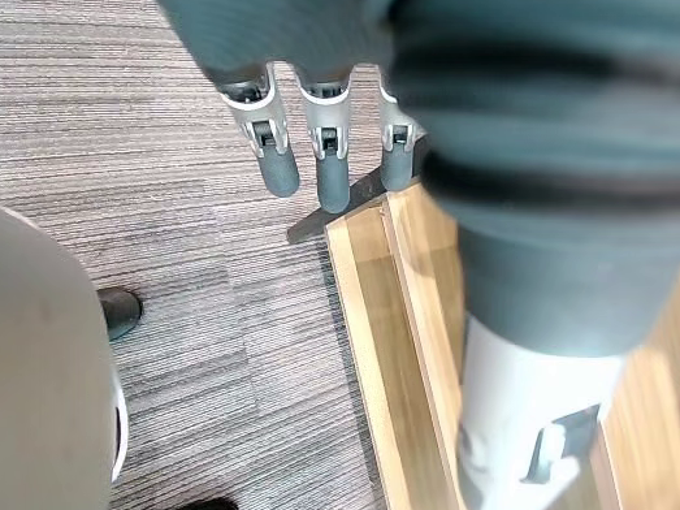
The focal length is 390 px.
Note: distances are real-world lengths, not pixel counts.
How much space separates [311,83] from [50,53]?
543 millimetres

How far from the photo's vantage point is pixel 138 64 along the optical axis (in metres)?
0.521

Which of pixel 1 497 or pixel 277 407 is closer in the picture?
pixel 1 497

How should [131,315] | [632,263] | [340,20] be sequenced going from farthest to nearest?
[131,315]
[340,20]
[632,263]

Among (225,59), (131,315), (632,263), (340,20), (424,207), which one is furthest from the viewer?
(131,315)

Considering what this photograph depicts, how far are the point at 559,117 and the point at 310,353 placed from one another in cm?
56.4

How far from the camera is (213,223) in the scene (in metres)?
0.542

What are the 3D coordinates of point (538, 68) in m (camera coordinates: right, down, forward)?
(0.022, -0.021, 0.043)

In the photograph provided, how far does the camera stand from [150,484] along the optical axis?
1.607 ft

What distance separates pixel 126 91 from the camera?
1.687ft

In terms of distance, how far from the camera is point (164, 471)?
496 mm

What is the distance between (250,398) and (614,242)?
556 mm

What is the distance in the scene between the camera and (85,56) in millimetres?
500

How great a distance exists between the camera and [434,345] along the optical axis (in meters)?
0.342

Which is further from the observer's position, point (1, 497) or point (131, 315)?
point (131, 315)

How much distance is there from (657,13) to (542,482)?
0.070 meters

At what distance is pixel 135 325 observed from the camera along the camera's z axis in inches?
19.56

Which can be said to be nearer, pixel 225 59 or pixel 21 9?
pixel 225 59

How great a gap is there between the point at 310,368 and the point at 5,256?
0.475 meters

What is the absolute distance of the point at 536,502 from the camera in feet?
0.227

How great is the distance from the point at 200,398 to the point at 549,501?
0.518 metres

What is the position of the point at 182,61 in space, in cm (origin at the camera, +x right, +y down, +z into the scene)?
(-21.3, -26.3, 54.2)

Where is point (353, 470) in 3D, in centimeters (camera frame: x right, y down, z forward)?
(2.1, 32.4, 59.1)
